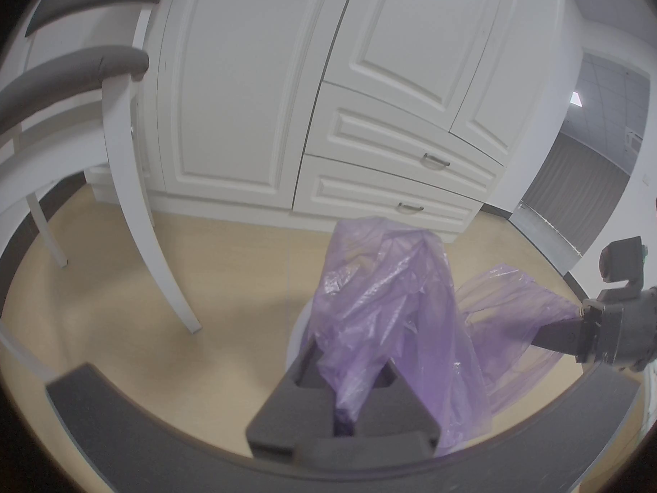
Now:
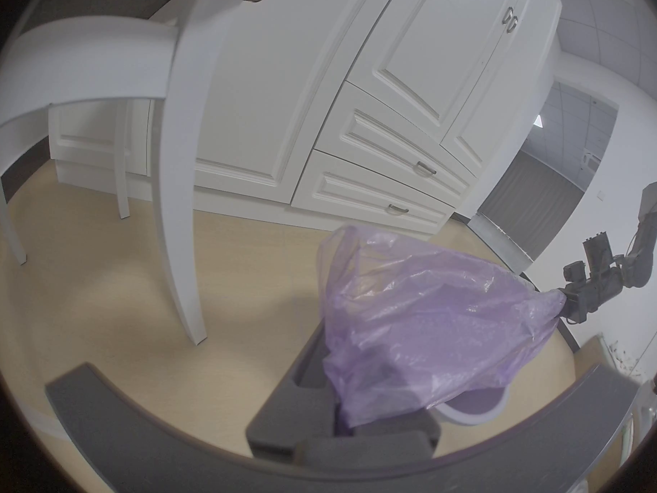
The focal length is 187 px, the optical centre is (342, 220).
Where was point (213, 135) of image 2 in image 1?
[211, 153]
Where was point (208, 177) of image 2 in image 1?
[214, 190]
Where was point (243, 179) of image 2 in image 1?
[244, 189]
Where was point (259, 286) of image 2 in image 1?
[254, 287]
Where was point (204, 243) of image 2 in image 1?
[213, 248]
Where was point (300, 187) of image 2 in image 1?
[298, 192]
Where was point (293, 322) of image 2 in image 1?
[280, 322]
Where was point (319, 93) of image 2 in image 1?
[298, 99]
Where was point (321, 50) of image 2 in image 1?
[291, 57]
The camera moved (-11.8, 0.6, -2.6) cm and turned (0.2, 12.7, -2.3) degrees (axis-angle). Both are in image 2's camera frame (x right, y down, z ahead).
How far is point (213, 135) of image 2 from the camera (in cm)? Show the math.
Same point in image 1: (211, 153)
Lens distortion: too large to triangulate
Depth by eye ~ 34.7 cm
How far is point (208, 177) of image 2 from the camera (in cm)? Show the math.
Same point in image 1: (214, 190)
Lens distortion: too large to triangulate
Depth by eye ~ 39.9 cm
